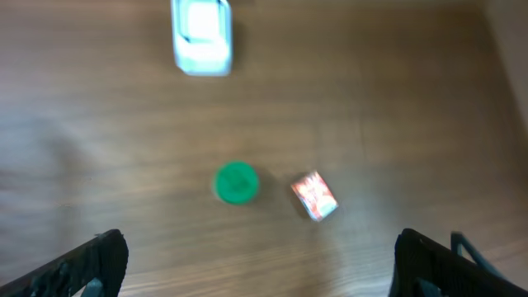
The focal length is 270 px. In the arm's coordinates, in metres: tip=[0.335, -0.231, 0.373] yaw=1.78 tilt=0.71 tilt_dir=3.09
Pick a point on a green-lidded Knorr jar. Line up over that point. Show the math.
Green-lidded Knorr jar: pixel (235, 182)
Going straight down, the gripper lands at: (213, 216)
Offset right in the image ≈ 0.026 m
Offset up in the image ≈ 0.052 m
Image right, in the arm's axes = (cos(yaw), sin(yaw)) = (cos(1.78), sin(1.78)) = (-0.208, 0.978)
Image up, in the arm's axes = (-sin(yaw), cos(yaw)) = (-0.978, -0.208)
Move = offset right · image right + offset up · image up = 0.026 · (-0.208, 0.978) + 0.052 · (-0.978, -0.208) = (-0.056, 0.015) m
Target = tip + move = (0.335, -0.231) + (-0.056, 0.015) = (0.279, -0.216) m
Distance to move = √((-0.056)² + 0.015²) = 0.058 m
Lined up to begin with (within 0.02 m)? 0.058 ≥ 0.02, so no
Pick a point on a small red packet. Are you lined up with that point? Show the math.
Small red packet: pixel (310, 188)
Going straight down, the gripper lands at: (213, 216)
Offset right in the image ≈ 0.169 m
Offset up in the image ≈ 0.051 m
Image right, in the arm's axes = (cos(yaw), sin(yaw)) = (cos(1.78), sin(1.78)) = (-0.208, 0.978)
Image up, in the arm's axes = (-sin(yaw), cos(yaw)) = (-0.978, -0.208)
Move = offset right · image right + offset up · image up = 0.169 · (-0.208, 0.978) + 0.051 · (-0.978, -0.208) = (-0.085, 0.155) m
Target = tip + move = (0.335, -0.231) + (-0.085, 0.155) = (0.250, -0.076) m
Distance to move = √((-0.085)² + 0.155²) = 0.177 m
Lined up (within 0.02 m)? 0.177 ≥ 0.02, so no
